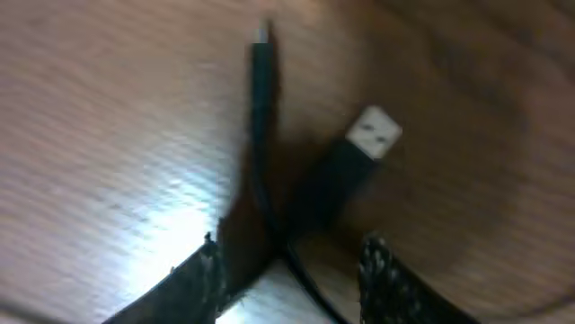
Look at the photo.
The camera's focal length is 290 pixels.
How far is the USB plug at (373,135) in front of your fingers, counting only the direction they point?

1.9 cm

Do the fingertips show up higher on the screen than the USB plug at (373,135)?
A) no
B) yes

A) no

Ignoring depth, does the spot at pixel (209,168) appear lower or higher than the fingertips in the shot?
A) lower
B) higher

B) higher

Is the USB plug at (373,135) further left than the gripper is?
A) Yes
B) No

B) No

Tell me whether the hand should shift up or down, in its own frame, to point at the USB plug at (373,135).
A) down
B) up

B) up

